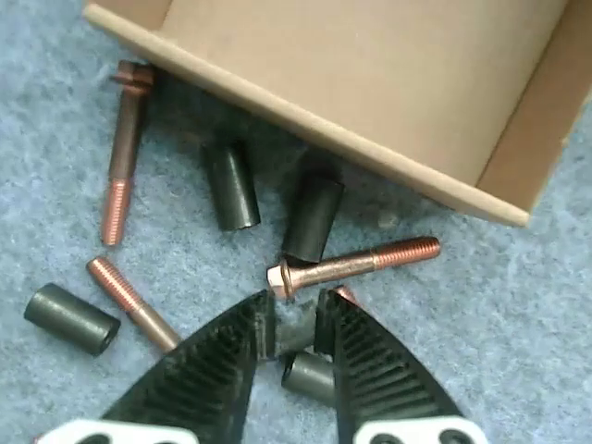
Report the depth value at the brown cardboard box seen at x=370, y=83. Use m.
Approximately 0.174 m.
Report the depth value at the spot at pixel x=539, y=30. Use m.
Approximately 0.172 m.
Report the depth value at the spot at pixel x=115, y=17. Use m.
Approximately 0.124 m.
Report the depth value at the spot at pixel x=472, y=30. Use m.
Approximately 0.172 m.
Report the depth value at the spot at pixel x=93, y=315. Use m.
Approximately 0.176 m.
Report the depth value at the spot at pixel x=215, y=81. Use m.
Approximately 0.126 m.
